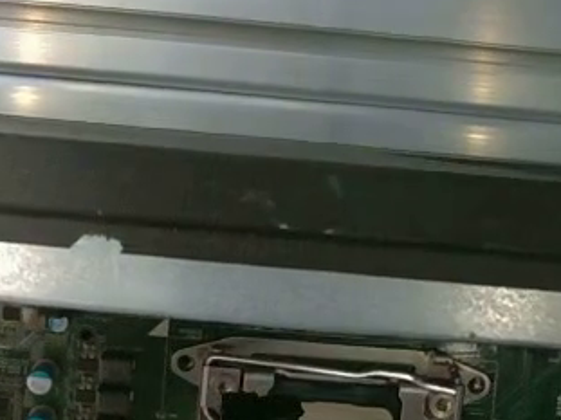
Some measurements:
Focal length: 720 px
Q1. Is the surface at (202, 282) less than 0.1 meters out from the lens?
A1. yes

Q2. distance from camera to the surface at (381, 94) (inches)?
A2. Maybe 10.2 inches.

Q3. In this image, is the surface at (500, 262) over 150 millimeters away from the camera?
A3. no

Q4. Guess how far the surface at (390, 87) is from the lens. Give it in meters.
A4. Looks like 0.259 meters.

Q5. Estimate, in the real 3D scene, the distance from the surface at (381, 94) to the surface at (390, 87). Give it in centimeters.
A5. About 0.4 centimeters, straight-line.

